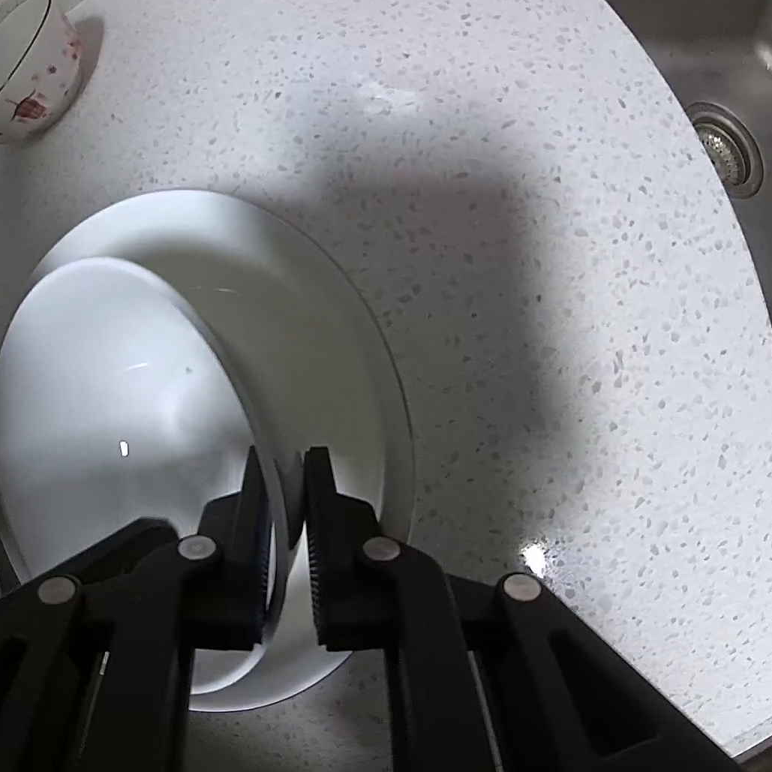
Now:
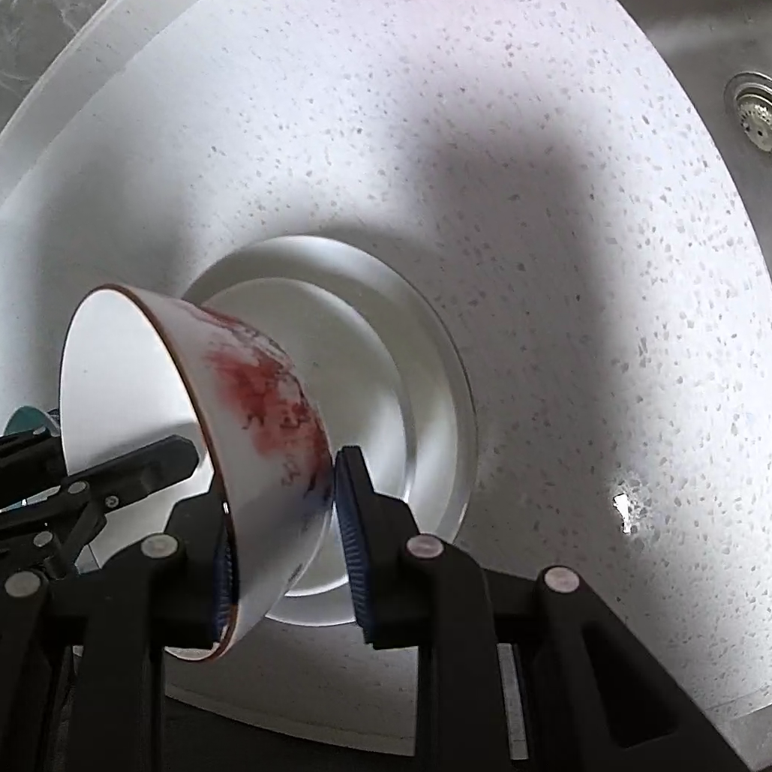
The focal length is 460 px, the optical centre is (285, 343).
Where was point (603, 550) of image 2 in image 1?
hidden
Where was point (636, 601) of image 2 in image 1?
hidden
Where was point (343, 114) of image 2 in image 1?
[261, 77]
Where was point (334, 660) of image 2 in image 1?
[226, 726]
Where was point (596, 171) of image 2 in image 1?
[563, 152]
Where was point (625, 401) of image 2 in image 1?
[595, 428]
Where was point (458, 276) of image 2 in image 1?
[385, 265]
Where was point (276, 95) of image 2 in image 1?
[190, 58]
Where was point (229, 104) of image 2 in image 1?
[138, 69]
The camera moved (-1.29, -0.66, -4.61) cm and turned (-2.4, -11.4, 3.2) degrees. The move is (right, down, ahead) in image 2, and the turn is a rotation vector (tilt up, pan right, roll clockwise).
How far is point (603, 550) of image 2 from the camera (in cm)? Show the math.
Same point in image 1: hidden, so can't triangulate
Depth ≈ 14.3 cm
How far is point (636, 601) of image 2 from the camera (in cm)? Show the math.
Same point in image 1: hidden, so can't triangulate
Depth ≈ 12.9 cm
